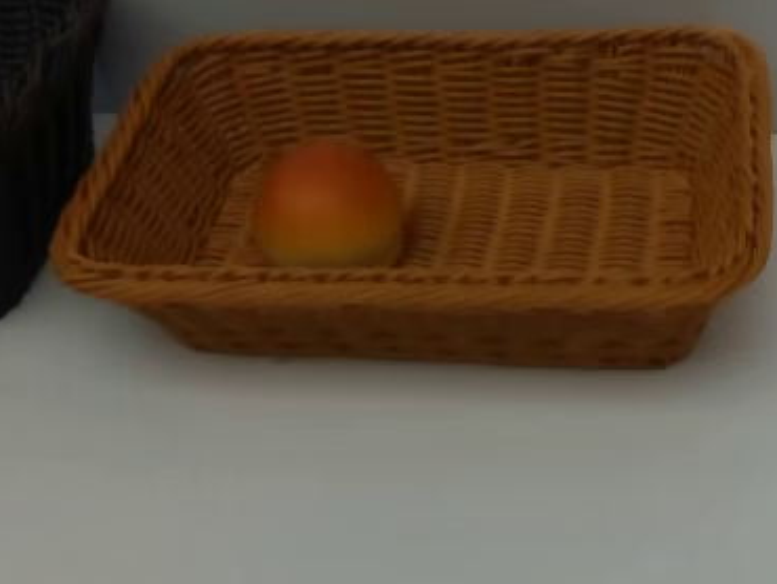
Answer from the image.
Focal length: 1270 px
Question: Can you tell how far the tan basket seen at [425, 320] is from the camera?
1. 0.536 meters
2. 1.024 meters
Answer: 1

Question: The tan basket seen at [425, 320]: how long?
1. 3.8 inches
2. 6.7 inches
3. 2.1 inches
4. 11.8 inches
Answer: 4

